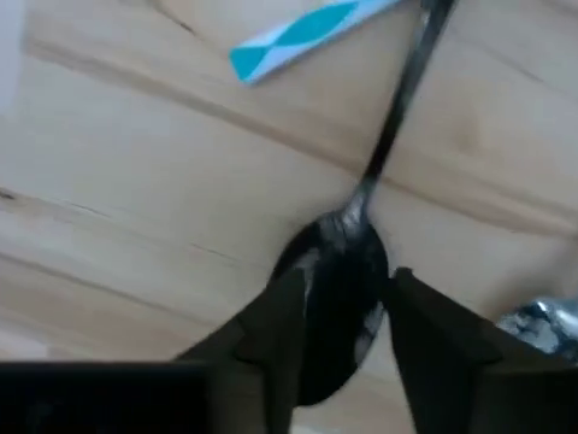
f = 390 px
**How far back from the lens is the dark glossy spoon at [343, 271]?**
I'd say 13.3 cm.

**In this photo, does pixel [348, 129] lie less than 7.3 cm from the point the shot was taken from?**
Nope

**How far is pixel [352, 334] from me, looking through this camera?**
It's roughly 13.3 cm from the lens.

